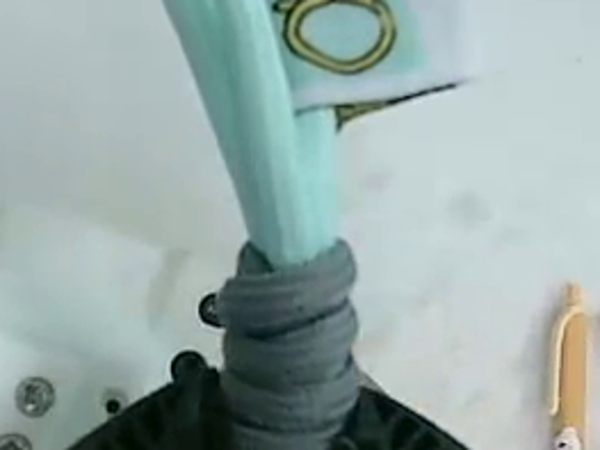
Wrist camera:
Q1. I want the one farther from the camera, the grey wrap at (x=288, y=368) or the spot at pixel (x=457, y=202).
A1. spot at pixel (x=457, y=202)

Q2. how far between the printed tag at (x=347, y=3) and the grey wrap at (x=288, y=368)
(Unit: inches) Digits only.
A2. 1.7

Q3. Depth reading at the printed tag at (x=347, y=3)? (Unit: inches) Digits only.
A3. 4.9

Q4. Give me the range from the camera to the yellow pen at (x=566, y=412). (Unit: inches) Digits only.
A4. 15.4

